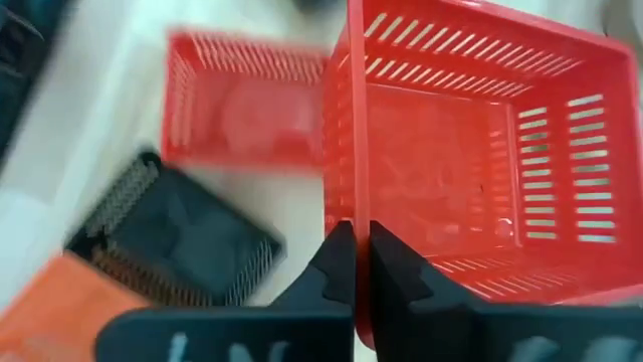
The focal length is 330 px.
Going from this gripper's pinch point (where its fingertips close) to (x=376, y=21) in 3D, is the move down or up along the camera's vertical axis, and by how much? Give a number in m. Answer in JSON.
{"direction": "up", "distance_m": 0.087}

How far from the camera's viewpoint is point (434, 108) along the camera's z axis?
19.6 centimetres

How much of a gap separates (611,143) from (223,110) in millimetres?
281

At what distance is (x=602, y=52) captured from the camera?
0.17 meters

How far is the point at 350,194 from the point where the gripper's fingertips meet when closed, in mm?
15

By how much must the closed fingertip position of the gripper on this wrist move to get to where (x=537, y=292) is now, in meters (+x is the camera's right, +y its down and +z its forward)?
(0.084, 0.029, 0.032)

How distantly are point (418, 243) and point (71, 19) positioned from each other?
1.073 feet

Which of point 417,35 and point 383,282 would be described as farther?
point 417,35

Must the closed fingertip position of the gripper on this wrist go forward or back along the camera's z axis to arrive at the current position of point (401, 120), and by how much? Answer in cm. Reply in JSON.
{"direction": "forward", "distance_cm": 7.8}

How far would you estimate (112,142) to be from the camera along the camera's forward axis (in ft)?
0.91

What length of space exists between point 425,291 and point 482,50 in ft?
0.48

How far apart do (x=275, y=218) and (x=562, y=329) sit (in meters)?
0.28

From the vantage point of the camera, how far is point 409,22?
0.464 ft

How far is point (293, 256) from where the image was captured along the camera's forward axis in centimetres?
31.3

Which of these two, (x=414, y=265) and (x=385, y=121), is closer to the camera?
(x=414, y=265)

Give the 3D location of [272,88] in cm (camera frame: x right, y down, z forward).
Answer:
(-4.6, -8.9, 31.4)

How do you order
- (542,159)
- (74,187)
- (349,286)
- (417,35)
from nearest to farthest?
(349,286) < (417,35) < (542,159) < (74,187)

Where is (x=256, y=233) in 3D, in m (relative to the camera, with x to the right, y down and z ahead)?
(-0.060, 0.048, 0.306)

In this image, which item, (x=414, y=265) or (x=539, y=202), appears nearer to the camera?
(x=414, y=265)

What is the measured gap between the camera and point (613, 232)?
17.6 cm

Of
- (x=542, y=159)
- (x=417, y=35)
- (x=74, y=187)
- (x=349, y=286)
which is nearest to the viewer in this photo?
(x=349, y=286)

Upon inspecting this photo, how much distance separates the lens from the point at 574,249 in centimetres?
18.6

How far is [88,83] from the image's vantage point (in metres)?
0.27

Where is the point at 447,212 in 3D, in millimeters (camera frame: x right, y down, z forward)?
(73, 18, 190)

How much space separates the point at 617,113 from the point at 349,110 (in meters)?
0.16

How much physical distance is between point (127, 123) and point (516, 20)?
28.8cm

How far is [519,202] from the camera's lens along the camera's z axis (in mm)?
209
